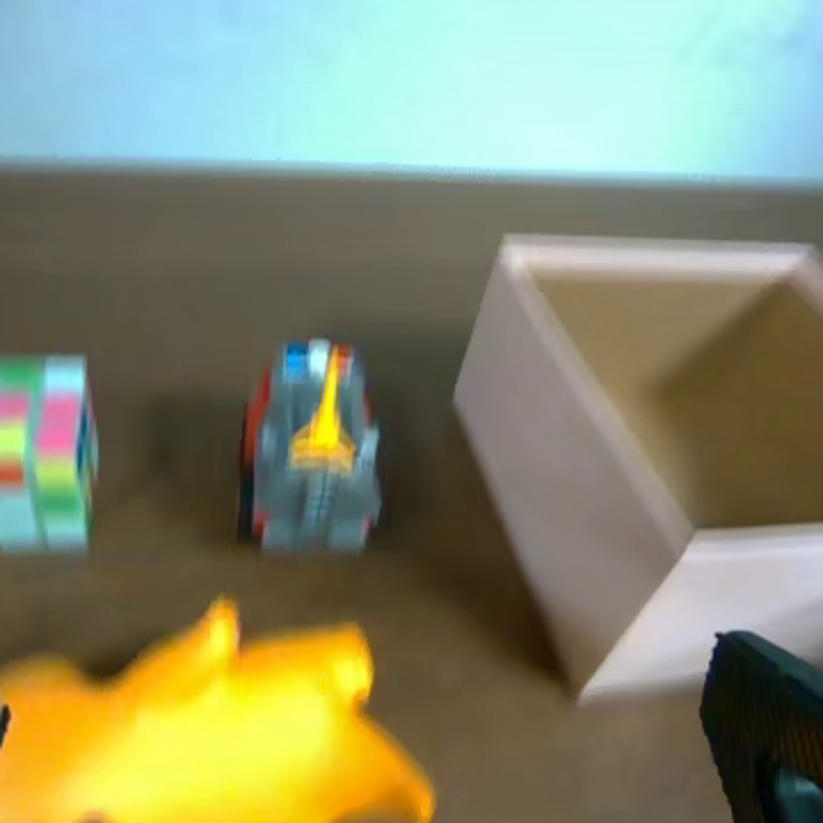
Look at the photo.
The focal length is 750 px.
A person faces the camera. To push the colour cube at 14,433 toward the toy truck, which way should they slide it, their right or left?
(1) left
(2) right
(1)
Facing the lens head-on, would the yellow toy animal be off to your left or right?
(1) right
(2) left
(1)
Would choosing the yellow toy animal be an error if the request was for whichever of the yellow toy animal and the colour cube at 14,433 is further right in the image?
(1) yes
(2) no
(2)
